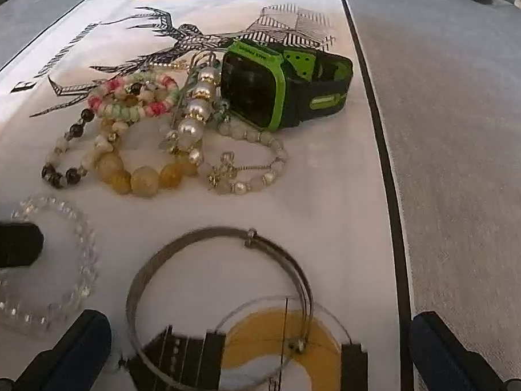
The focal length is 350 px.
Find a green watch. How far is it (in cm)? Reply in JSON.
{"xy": [287, 84], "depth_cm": 15.0}
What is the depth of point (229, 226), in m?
0.14
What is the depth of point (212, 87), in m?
0.17
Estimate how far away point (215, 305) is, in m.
0.12
